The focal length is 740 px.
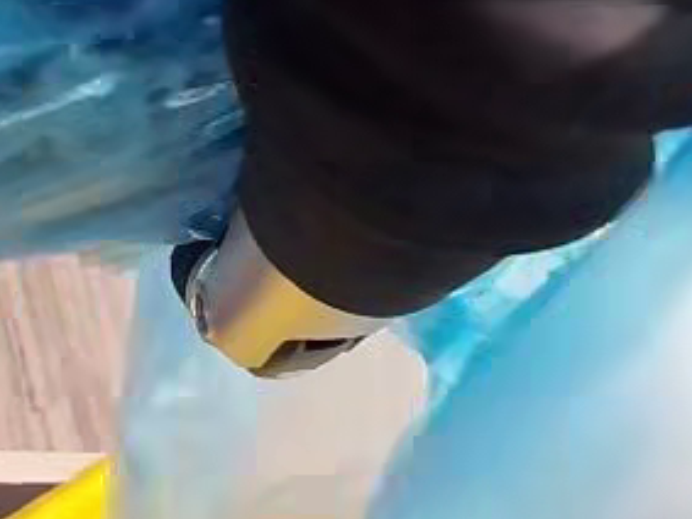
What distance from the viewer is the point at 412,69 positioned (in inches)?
2.93

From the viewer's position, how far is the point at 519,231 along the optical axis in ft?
0.332

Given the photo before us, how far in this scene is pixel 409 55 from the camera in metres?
0.073

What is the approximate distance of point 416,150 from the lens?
0.284ft

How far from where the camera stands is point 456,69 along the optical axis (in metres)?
0.072

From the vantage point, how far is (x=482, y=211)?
3.81 inches

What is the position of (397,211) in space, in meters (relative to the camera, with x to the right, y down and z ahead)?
(0.007, -0.006, 0.099)

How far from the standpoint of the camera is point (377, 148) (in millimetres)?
87

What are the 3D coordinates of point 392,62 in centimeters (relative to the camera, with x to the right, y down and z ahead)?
(0.5, -2.0, 7.5)

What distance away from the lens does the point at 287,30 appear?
83 mm

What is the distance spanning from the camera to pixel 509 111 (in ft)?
0.249
